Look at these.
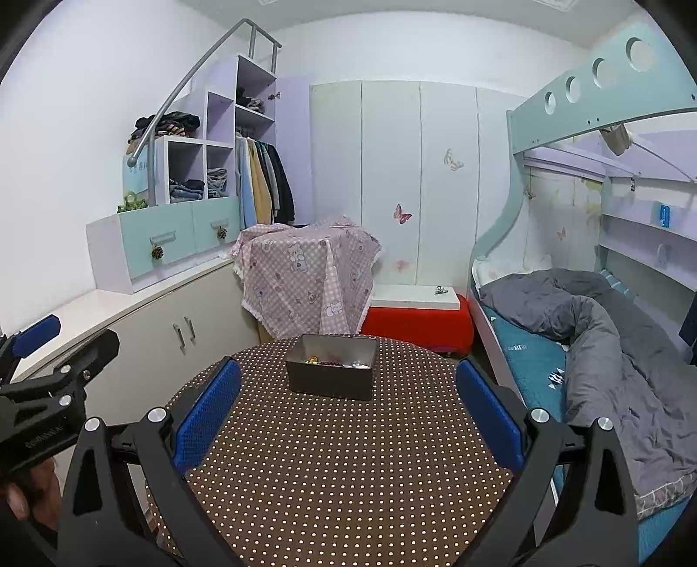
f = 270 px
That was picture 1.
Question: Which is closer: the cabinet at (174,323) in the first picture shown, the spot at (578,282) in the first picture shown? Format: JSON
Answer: {"estimate": "cabinet at (174,323) in the first picture shown"}

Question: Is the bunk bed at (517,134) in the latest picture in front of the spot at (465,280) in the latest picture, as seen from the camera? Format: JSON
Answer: {"estimate": true}

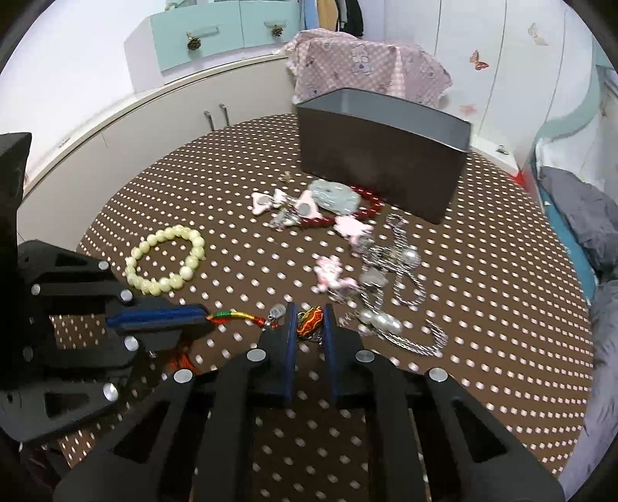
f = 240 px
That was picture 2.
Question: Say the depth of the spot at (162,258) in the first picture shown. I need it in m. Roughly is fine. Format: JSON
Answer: {"estimate_m": 0.9}

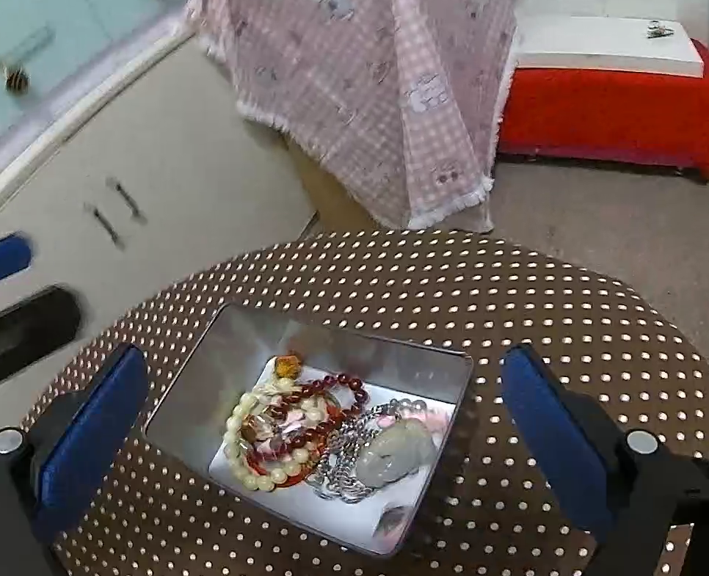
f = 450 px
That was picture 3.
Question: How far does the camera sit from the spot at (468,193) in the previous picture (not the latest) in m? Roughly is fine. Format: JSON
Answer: {"estimate_m": 0.2}

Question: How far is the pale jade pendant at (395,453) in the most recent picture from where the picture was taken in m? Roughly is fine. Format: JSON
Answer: {"estimate_m": 0.2}

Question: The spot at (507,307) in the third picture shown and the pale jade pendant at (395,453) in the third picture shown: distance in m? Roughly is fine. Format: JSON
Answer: {"estimate_m": 0.1}

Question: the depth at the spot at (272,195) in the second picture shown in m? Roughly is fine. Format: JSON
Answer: {"estimate_m": 0.2}

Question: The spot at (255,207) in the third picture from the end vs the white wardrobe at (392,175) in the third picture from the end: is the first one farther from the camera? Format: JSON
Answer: {"estimate": false}

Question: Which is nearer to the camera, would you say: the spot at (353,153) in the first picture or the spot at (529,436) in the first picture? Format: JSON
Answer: {"estimate": "spot at (529,436) in the first picture"}

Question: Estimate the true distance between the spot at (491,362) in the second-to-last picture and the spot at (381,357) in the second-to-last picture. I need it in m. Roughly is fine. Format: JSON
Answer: {"estimate_m": 0.1}

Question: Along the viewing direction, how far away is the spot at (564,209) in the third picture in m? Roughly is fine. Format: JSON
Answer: {"estimate_m": 1.2}

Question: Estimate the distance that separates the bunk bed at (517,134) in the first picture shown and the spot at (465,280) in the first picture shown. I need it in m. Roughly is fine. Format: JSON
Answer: {"estimate_m": 1.1}

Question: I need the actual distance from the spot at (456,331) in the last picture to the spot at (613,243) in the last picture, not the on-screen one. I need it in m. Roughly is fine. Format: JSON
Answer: {"estimate_m": 1.0}

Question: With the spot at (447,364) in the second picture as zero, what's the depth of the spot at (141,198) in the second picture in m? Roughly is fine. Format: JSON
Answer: {"estimate_m": 0.1}

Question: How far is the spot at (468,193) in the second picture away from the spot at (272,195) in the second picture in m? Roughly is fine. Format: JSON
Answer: {"estimate_m": 0.2}

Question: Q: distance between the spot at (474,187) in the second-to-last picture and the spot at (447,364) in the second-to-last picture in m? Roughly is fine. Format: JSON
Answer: {"estimate_m": 0.2}

